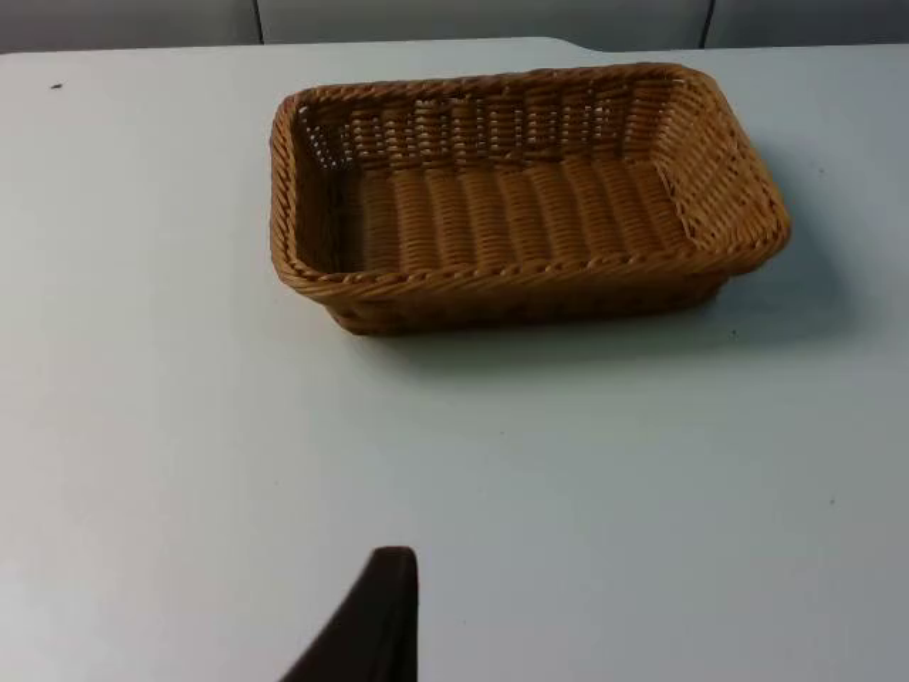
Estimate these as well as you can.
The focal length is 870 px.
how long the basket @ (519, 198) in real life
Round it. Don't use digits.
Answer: thirty centimetres
